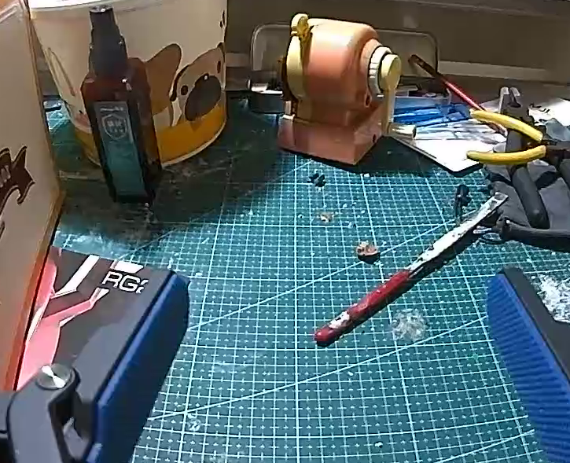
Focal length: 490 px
If I'm looking through this camera, how far away is the spot at <69, 436> in inches? Say it as you would aloud.
three inches
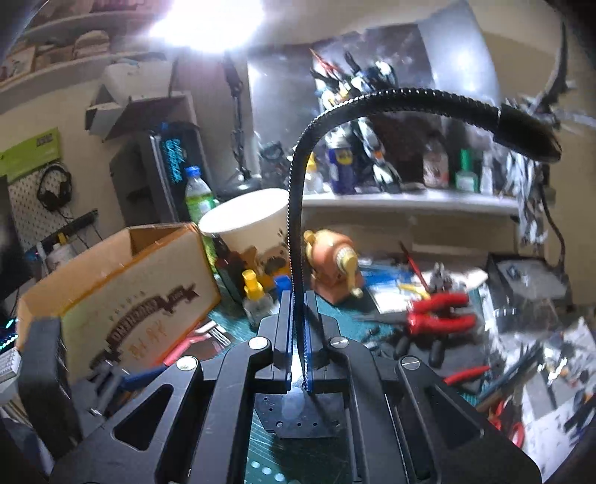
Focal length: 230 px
If I'm looking through this camera, how far away is the spot at <153, 273> in inches? Say it as you would aloud.
eleven inches
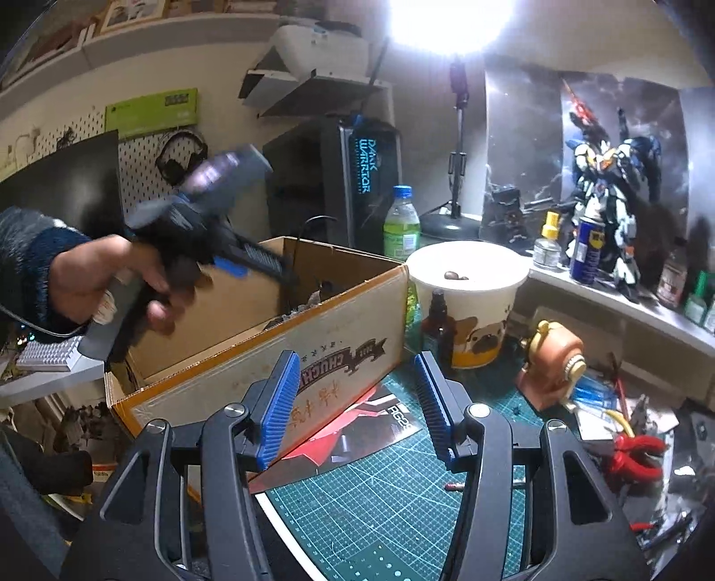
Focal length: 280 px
If I'm looking through this camera, how far away is the spot at <498, 288> in inches? Say it as you would aloud.
eleven inches
